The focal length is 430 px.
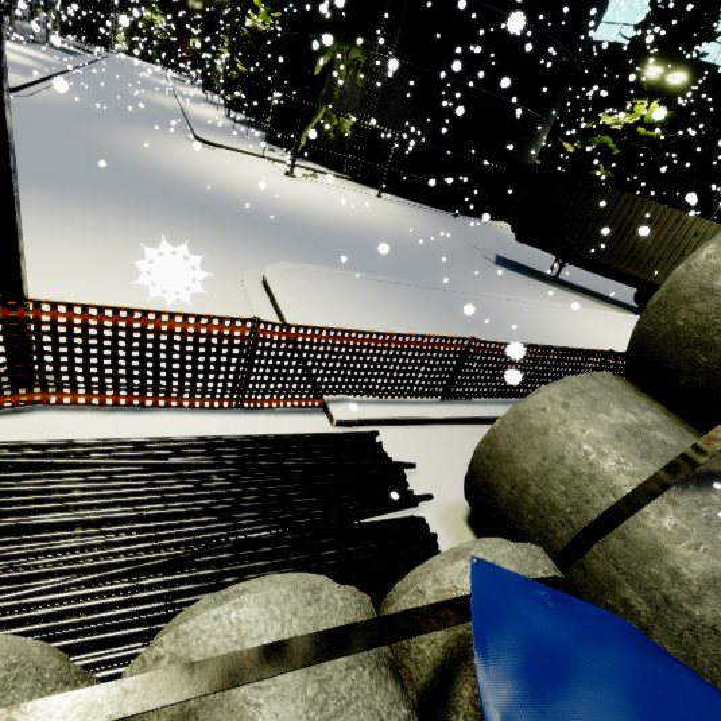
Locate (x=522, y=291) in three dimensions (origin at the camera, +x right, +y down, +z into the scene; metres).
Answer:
(5.46, -2.32, 14.88)

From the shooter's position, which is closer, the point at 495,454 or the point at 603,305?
the point at 495,454

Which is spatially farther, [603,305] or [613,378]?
[603,305]

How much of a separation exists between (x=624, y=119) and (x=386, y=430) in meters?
31.5

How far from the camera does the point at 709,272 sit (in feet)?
11.9

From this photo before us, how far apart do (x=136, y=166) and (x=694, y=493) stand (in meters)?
16.2

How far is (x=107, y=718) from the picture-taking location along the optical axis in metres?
1.08

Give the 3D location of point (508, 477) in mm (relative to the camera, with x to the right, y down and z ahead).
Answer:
(1309, 1043, 3865)

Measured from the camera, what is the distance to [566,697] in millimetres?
1354

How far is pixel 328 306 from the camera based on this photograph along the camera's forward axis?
817 centimetres

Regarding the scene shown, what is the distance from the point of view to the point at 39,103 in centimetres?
1810

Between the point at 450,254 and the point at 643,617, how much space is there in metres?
15.0

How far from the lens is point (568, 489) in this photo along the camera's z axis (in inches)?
136

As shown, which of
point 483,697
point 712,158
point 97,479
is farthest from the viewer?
point 712,158

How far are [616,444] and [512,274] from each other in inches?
569

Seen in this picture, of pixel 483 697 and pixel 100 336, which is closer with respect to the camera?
pixel 483 697

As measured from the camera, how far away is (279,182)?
18714mm

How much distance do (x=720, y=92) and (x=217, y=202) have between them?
114 feet

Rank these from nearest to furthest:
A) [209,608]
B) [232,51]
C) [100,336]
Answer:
1. [209,608]
2. [100,336]
3. [232,51]

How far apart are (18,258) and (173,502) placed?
8.26 ft

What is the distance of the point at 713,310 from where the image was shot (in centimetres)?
353

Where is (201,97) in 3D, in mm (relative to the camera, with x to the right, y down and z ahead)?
(-17099, -28118, 45997)

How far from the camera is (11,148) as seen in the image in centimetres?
331
